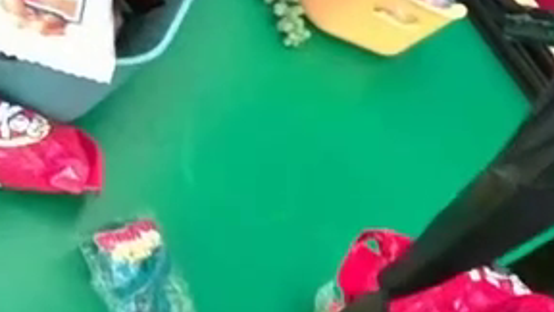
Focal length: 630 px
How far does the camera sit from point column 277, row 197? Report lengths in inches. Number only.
12.1
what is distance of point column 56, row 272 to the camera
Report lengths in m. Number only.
0.234
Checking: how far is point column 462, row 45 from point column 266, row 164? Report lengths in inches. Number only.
10.0
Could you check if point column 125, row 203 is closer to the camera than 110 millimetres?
no
